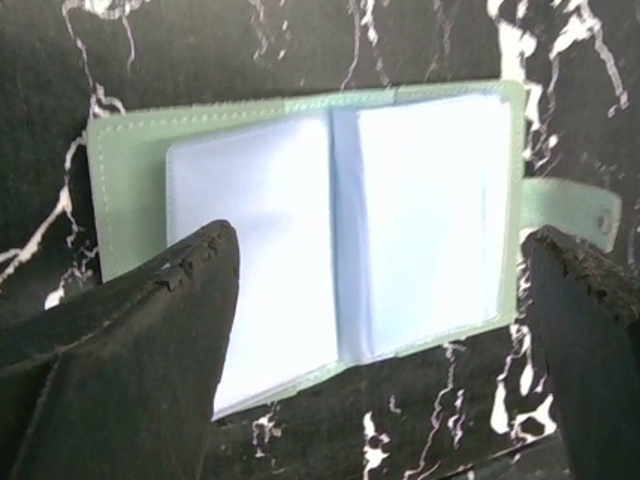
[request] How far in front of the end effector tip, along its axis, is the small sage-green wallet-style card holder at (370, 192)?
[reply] 5.3 centimetres.
